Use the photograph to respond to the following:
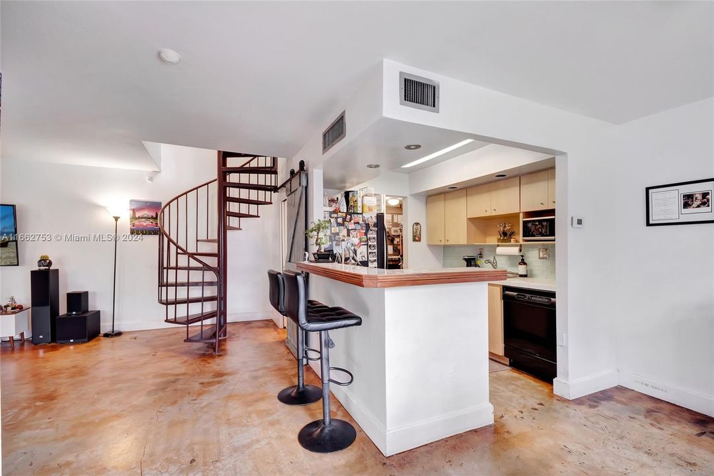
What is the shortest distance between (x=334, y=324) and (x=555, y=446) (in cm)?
161

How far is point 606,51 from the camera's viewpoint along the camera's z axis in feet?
6.63

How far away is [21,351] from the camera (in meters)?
4.14

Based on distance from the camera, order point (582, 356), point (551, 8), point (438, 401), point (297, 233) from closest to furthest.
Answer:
1. point (551, 8)
2. point (438, 401)
3. point (582, 356)
4. point (297, 233)

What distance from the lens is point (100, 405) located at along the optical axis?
2727mm

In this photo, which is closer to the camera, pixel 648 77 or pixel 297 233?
pixel 648 77

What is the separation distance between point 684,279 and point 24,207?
7685 millimetres

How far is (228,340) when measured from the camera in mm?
4605

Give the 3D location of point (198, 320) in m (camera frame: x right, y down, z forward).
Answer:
(-2.01, 1.05, 4.27)

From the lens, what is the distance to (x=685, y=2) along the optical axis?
1.64 m

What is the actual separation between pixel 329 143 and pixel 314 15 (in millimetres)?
1256

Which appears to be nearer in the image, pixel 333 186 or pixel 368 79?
pixel 368 79

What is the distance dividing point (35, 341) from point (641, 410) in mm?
6700

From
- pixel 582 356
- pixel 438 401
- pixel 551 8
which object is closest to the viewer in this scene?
pixel 551 8

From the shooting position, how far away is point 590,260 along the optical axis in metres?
2.97

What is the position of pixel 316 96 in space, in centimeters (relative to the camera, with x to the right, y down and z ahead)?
(-31, -108, 258)

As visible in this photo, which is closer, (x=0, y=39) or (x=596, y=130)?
(x=0, y=39)

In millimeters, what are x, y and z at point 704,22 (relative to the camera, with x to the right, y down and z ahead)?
(1850, -1145, 1789)

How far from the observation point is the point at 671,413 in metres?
2.58

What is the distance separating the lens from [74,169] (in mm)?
4980

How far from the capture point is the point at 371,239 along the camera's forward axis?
443 centimetres

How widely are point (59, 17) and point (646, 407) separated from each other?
184 inches

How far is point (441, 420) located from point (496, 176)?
2.73 metres
